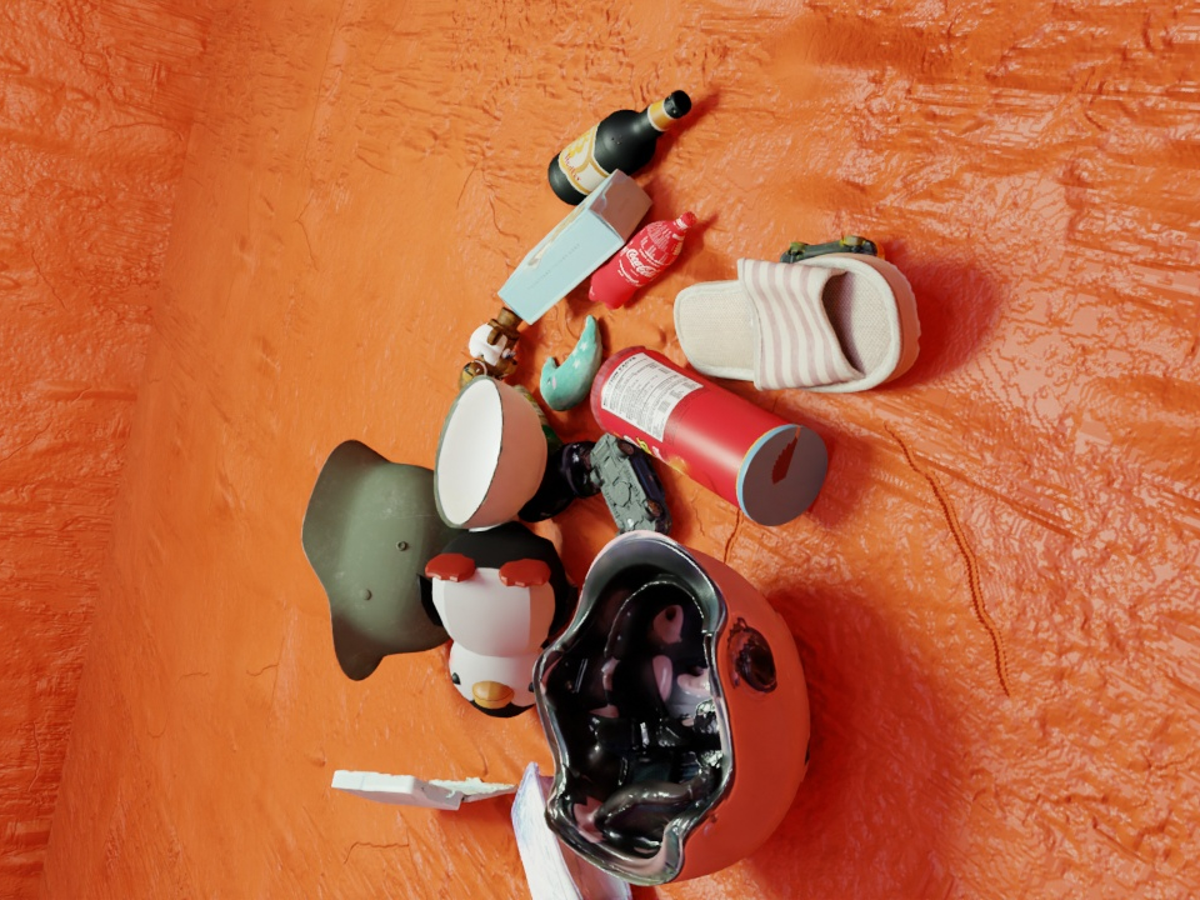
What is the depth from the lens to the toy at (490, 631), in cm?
114.3
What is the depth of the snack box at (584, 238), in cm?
114.6
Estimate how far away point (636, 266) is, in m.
1.054
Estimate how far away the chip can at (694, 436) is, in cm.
94.3
